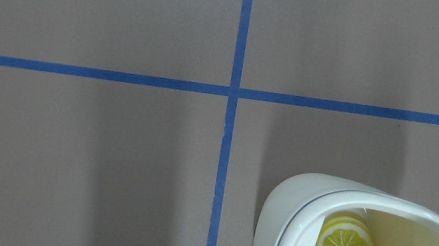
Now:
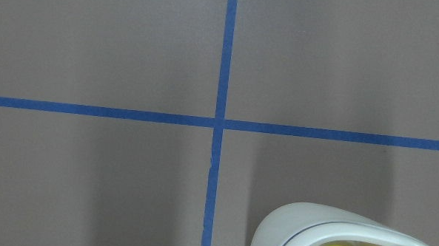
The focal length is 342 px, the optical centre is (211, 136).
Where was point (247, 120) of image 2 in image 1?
[262, 89]
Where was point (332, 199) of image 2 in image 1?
[343, 172]
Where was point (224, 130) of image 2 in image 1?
[239, 99]
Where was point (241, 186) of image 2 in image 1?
[254, 155]
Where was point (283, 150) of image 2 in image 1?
[297, 121]
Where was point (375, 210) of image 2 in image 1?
[385, 183]
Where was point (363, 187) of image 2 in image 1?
[374, 160]
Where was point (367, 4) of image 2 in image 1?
out of view
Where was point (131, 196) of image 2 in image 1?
[144, 161]
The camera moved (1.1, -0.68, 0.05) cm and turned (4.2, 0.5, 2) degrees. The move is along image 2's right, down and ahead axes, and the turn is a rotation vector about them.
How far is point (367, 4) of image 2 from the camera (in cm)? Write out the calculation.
Match in image 1: out of view, so can't triangulate
Estimated depth ≈ 35.6 cm
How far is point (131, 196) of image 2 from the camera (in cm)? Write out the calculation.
Match in image 1: (144, 161)
Lens distortion: small
With the camera's turn undone = (144, 161) rotated by (-4.2, -0.5, -2) degrees = (142, 189)
Disparity in x = 142 - 131 = 11 px
Pixels from centre = 142 - 211 = -69 px
Depth = (focal length * move right - pixels from centre * move ahead) / disparity = (342 * 1.1 - (-69) * 0.05) / 11 = (376.2 - (-3.45)) / 11 = 379.65 / 11 = 34.5 cm
